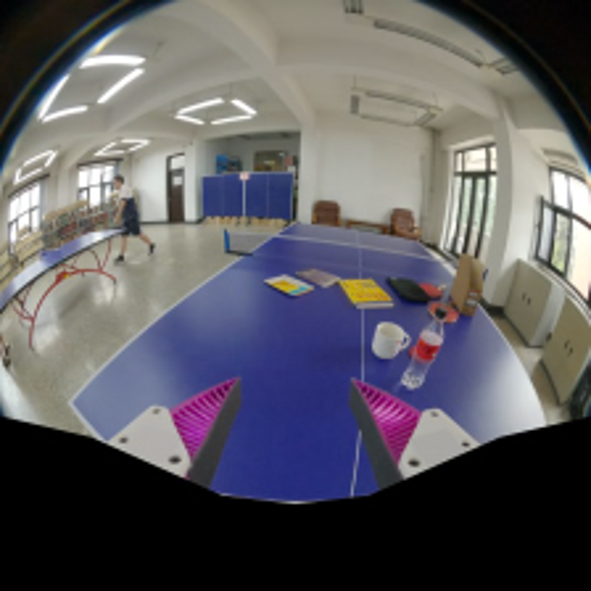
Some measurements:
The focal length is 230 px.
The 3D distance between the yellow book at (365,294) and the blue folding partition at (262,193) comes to 605.9 cm.
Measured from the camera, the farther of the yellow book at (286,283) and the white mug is the yellow book.
